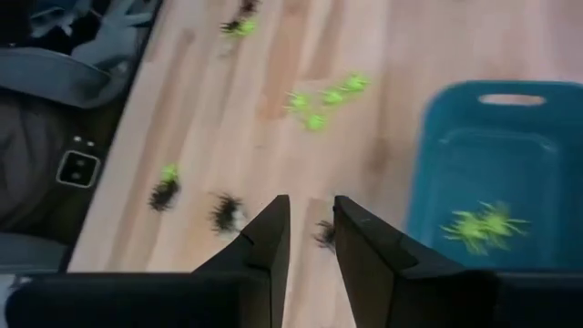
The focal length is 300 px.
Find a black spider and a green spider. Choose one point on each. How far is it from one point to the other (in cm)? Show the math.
Black spider: at (167, 189), depth ≈ 35.6 cm
Green spider: at (466, 231), depth ≈ 22.0 cm
Offset across the image ≈ 28.1 cm
Depth offset = 35.6 - 22.0 = 13.6 cm
Straight-line distance = √(offset across the image² + depth offset²) = √(28.1² + 13.6²) = 31.2 cm
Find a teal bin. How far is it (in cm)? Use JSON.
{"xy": [501, 154], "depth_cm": 22.7}
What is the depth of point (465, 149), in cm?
23.8
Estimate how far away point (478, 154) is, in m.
0.233
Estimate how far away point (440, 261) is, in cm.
6.2
